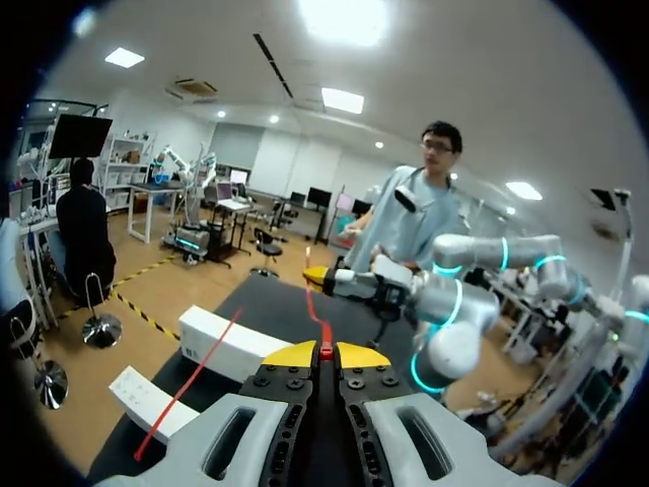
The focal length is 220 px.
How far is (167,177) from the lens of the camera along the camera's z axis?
248.9 cm

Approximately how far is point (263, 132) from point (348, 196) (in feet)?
8.541

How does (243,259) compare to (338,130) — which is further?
(338,130)

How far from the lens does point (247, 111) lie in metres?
3.452

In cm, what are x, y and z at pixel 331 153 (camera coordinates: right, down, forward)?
(4.4, -222.7, 459.1)

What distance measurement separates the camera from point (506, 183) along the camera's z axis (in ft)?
9.685

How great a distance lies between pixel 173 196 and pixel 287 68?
2.841 m

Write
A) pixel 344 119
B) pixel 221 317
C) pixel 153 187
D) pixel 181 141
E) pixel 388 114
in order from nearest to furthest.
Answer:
pixel 221 317
pixel 153 187
pixel 388 114
pixel 344 119
pixel 181 141

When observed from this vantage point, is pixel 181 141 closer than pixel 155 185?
No

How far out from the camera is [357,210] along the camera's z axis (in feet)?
15.123

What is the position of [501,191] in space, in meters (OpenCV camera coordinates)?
(3.737, -1.292, 3.424)

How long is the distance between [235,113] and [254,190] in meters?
1.952

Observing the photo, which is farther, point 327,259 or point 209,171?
point 327,259

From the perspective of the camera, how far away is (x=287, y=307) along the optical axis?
703 mm

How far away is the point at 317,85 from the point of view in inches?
89.11

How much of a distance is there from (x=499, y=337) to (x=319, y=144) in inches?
213.28

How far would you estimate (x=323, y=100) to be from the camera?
105.36 inches

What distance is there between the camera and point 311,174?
186.24 inches

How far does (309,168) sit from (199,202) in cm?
283.5

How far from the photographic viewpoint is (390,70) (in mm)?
1511

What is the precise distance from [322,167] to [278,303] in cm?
448.6

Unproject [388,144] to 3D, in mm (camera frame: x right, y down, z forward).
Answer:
(1172, -2085, 3746)

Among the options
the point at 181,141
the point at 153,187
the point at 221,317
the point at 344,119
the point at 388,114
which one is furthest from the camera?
the point at 181,141
